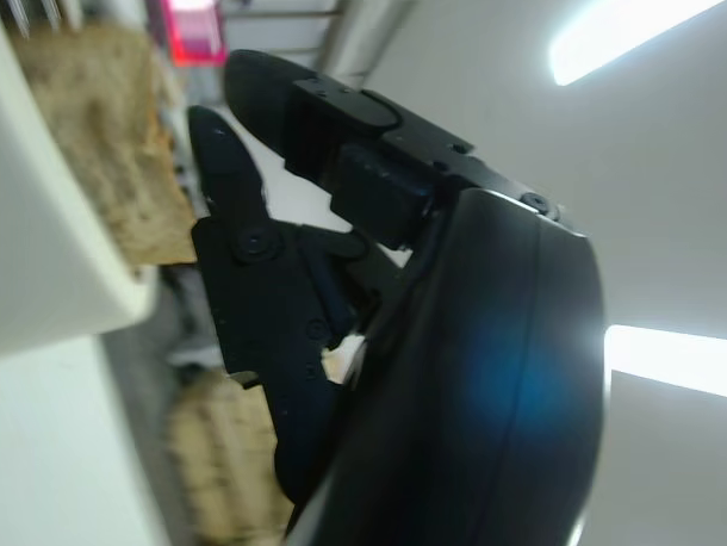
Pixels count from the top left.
Is pixel 88,97 less than 0.06 m away from where the picture was taken? Yes or no? Answer: no
Could you estimate how far pixel 47,49 is from the camera? Answer: 0.132 m
distance from camera to pixel 17,185? Answer: 0.120 m
I'm trying to figure out if pixel 173,219 or pixel 57,177 is closer to the camera. Which? Answer: pixel 57,177
What's the as-the-crow-flies distance from pixel 88,97 to pixel 57,177? Answer: 0.044 m
Distance between pixel 58,159 and pixel 47,49 please Answer: 0.043 m
From this vantage point, how far off is pixel 36,67? Answer: 0.133 m
